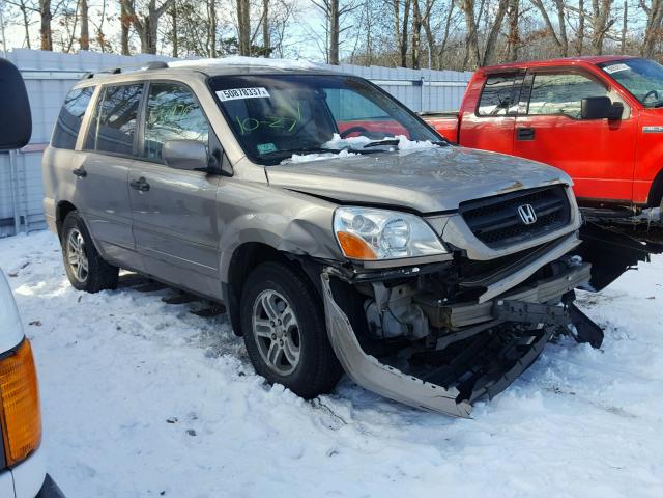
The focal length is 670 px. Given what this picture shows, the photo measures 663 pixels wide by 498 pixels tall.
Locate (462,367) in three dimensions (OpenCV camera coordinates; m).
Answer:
(0.70, 0.64, 3.59)

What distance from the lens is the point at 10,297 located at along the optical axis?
197 cm

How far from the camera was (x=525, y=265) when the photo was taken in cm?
351

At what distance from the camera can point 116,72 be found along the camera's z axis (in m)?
5.66

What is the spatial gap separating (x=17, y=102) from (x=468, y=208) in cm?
207

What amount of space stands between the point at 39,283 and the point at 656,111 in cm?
632

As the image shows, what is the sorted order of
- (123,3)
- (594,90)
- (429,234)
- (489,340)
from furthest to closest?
(123,3) → (594,90) → (489,340) → (429,234)

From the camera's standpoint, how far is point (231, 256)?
3.98m

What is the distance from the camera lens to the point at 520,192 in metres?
3.65

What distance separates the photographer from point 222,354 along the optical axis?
4.46m

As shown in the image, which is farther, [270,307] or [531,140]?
[531,140]

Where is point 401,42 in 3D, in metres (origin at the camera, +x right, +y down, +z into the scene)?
(3.04, -8.97, 29.03)

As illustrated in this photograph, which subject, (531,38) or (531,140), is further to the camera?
(531,38)

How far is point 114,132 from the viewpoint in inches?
207

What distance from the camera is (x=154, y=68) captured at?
508cm

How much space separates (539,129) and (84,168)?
4.86 m

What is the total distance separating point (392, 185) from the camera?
132 inches

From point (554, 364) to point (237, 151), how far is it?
2.30 m

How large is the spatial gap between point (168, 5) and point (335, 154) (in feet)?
83.7

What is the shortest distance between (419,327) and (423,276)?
26 centimetres

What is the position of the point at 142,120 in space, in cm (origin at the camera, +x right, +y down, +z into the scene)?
(-139, -94, 491)

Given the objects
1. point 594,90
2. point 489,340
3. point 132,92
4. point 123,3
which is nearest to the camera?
point 489,340
